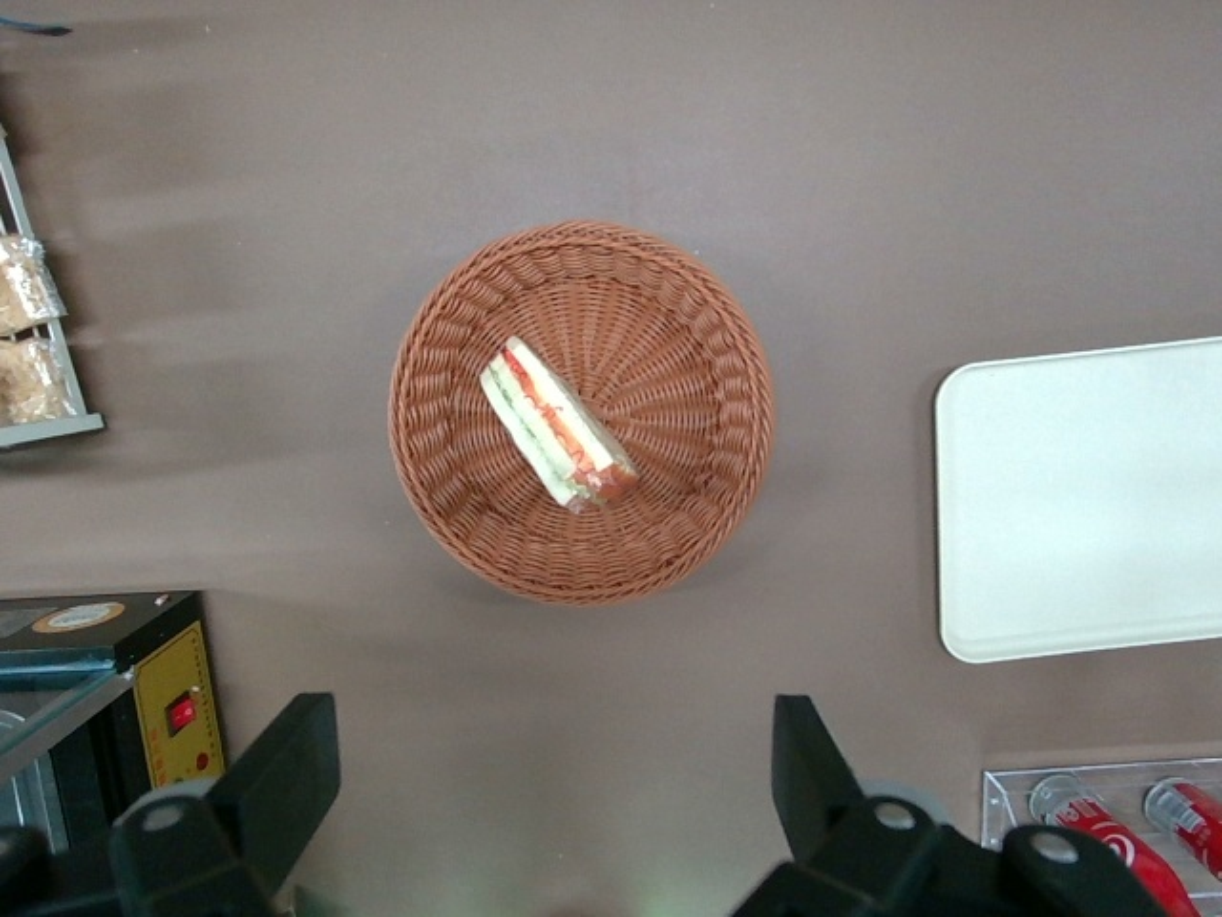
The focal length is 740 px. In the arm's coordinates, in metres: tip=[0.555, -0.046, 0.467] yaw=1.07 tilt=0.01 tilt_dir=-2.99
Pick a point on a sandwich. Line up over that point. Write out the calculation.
Sandwich: at (556, 425)
Spot straight below the gripper: (598, 466)
Error right in the image ≈ -0.029 m
Error up in the image ≈ 0.026 m
Image right, in the arm's axes = (cos(yaw), sin(yaw)) = (cos(1.07), sin(1.07)) = (0.480, 0.877)
Image up, in the arm's axes = (-sin(yaw), cos(yaw)) = (-0.877, 0.480)
Move = error right × image right + error up × image up = -0.029 × (0.480, 0.877) + 0.026 × (-0.877, 0.480) = (-0.037, -0.013) m
New position = tip + move = (0.555, -0.046) + (-0.037, -0.013) = (0.518, -0.059) m
Distance to move = √((-0.037)² + (-0.013)²) = 0.039 m
Lined up already (within 0.02 m)? 0.039 ≥ 0.02, so no
